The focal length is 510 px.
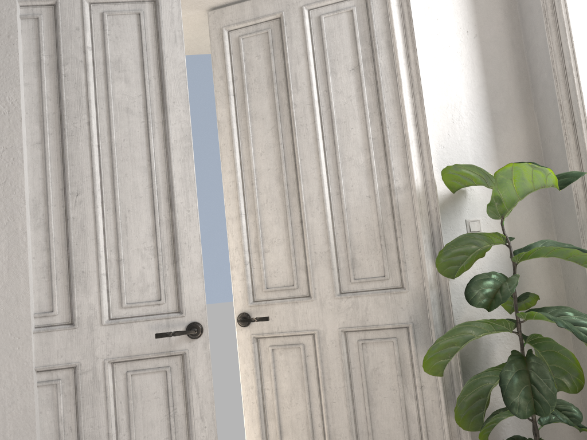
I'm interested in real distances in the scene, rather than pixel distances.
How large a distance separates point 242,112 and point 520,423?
218cm

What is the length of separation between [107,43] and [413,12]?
1.58 metres

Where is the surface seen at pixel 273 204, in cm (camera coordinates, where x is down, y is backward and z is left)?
(-11, -282, 11)

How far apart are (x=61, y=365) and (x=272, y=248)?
3.86 ft

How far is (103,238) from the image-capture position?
243cm

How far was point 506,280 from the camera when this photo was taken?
2048mm

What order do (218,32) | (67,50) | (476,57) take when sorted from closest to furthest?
(67,50), (476,57), (218,32)

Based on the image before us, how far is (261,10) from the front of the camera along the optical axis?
2907mm

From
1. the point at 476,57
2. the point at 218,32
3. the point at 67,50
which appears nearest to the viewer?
the point at 67,50

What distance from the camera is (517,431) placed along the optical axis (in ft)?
8.10

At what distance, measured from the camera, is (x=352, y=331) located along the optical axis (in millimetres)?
2632

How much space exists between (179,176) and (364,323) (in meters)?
1.19

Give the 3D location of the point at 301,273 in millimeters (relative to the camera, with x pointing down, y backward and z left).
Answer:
(265, -2737, -45)

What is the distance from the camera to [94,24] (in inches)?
100

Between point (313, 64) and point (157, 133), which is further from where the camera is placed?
point (313, 64)

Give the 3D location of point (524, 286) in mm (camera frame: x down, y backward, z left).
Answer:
(314, -2561, -1162)

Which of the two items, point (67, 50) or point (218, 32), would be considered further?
point (218, 32)

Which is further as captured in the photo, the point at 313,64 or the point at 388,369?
the point at 313,64

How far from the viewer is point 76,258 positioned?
239cm

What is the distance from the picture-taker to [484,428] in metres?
2.15

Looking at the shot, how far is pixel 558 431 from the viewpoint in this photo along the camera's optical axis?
249 centimetres

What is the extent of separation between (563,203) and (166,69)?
6.84 feet

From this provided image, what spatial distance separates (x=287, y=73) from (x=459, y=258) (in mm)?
1369
